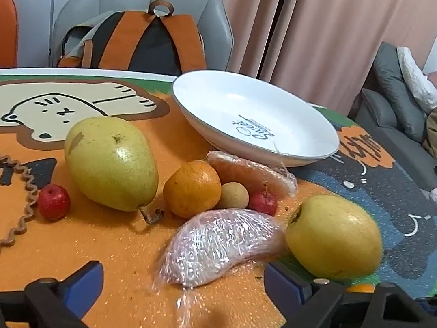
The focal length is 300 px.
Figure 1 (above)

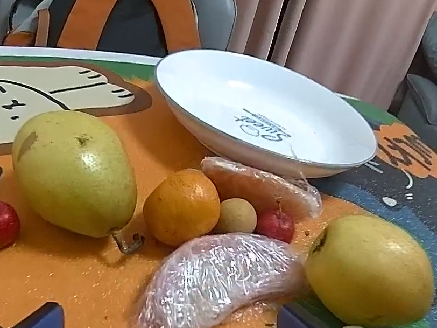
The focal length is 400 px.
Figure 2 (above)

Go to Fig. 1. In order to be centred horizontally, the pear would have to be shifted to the right.
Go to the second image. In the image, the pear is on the left.
